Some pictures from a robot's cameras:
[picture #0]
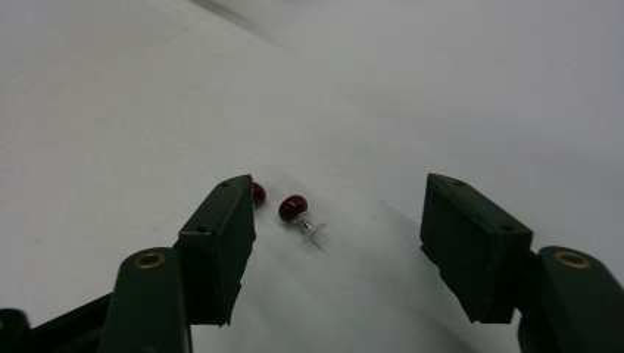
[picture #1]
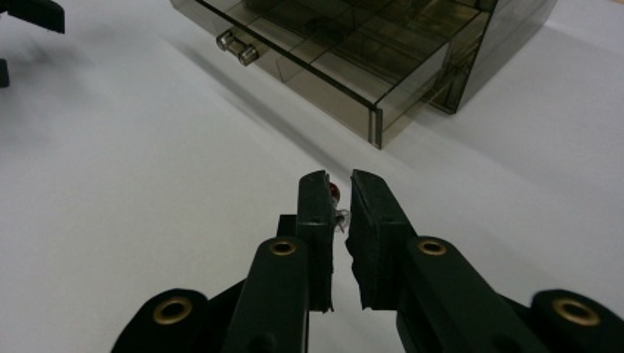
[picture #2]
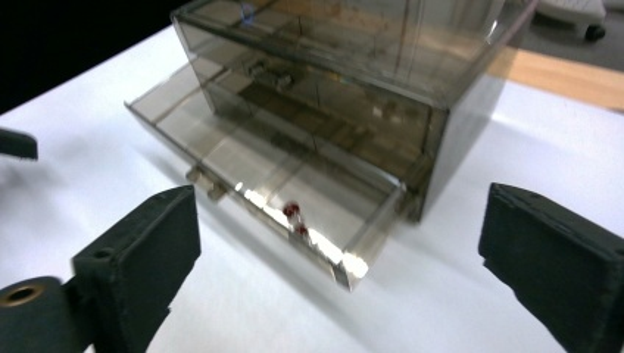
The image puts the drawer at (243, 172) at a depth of 0.28 m.
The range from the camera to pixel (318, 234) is 0.23 m.
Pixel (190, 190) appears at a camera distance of 0.09 m.
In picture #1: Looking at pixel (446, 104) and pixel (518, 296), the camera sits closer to pixel (518, 296).
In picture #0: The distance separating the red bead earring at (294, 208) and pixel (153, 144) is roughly 0.08 m.
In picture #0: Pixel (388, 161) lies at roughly 0.13 m from the camera.
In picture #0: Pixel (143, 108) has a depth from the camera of 0.16 m.
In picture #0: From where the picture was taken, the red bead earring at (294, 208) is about 0.12 m away.
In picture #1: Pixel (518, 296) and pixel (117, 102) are 0.30 m apart.
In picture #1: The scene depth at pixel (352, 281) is 0.16 m.
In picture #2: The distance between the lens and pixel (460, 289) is 0.20 m.
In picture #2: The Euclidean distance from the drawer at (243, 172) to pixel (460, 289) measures 0.19 m.
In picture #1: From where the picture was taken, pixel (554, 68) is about 0.23 m away.
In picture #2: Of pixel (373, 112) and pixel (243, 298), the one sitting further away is pixel (243, 298).
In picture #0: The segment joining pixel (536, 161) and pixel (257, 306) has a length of 0.12 m.
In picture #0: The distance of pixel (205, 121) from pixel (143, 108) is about 0.04 m.
